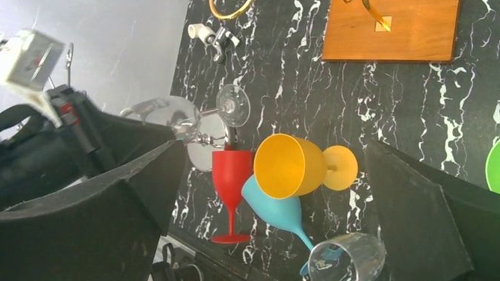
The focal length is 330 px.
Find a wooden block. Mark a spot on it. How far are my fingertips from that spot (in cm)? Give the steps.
Where the fingertips would meet: pixel (261, 143), depth ≈ 14.9 cm
Wooden block: pixel (419, 6), depth ≈ 48.8 cm
Ahead = object depth − fingertip depth = 48.8 − 14.9 = 33.9 cm
Right of the fingertips ≈ 22.1 cm
Down from the fingertips ≈ -16.7 cm
Straight-line distance = √(ahead² + right² + down²) = √(33.9² + 22.1² + (-16.7)²) = 43.8 cm
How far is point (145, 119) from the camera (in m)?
0.362
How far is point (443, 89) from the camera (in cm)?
46.7
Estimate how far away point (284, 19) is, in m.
0.679
